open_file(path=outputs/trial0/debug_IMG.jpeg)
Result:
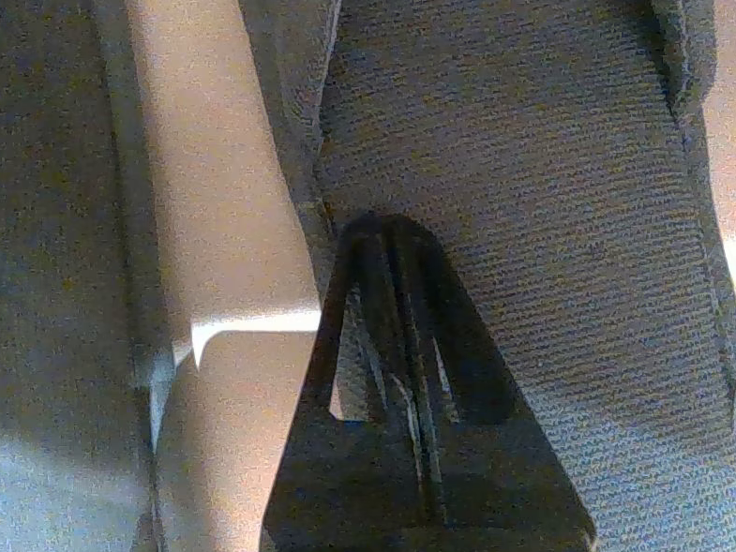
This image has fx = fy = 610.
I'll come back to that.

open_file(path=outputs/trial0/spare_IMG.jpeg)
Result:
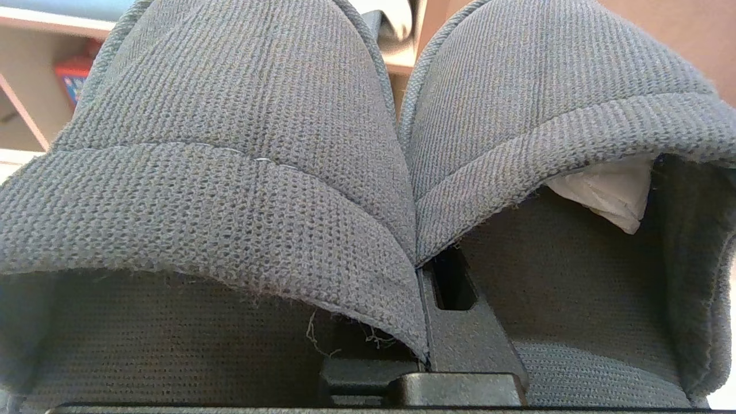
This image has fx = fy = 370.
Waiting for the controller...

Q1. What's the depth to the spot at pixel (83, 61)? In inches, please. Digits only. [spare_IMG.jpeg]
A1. 32.9

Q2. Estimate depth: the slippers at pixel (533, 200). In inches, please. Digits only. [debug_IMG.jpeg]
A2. 5.5

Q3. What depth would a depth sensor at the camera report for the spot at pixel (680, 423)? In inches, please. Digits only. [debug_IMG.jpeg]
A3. 5.3

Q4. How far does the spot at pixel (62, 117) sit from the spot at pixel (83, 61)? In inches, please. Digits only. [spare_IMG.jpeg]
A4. 5.3

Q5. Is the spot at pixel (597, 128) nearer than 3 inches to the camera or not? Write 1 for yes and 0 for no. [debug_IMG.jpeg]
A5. 0

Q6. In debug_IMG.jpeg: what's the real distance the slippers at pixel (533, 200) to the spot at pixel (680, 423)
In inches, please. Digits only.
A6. 2.3

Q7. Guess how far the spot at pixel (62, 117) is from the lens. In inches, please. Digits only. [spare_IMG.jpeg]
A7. 32.8

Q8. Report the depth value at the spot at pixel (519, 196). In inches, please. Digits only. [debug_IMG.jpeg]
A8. 5.5

